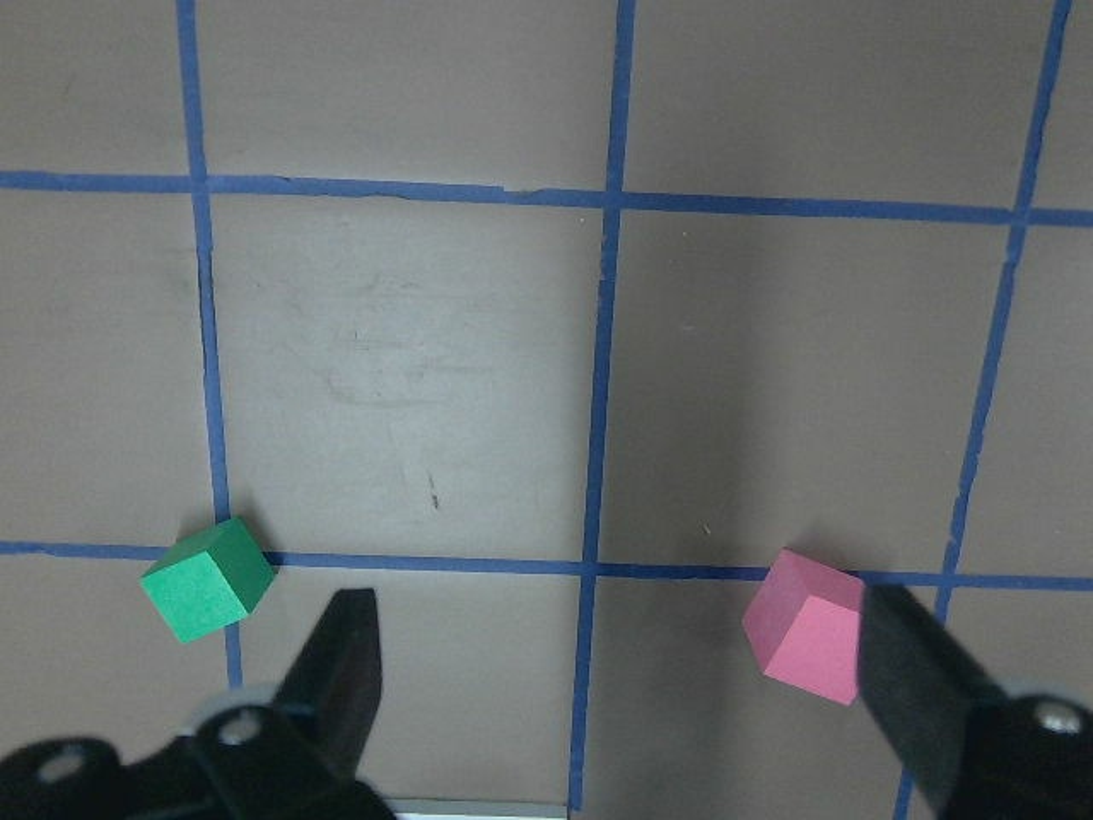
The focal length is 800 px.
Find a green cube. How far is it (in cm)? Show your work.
Location: (210, 579)
Edges: (183, 540), (235, 621)
Size in the image = √((235 - 183)² + (621 - 540)²) = 96 px
Real size ≈ 6.2 cm
Depth = focal length · real size / size in the image = 800 · 6.2 / 96 = 51.7 cm
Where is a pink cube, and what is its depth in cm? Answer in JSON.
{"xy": [803, 619], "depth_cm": 47.0}
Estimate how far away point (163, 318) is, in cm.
48.2
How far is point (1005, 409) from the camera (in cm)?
49.8
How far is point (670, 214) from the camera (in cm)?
46.5
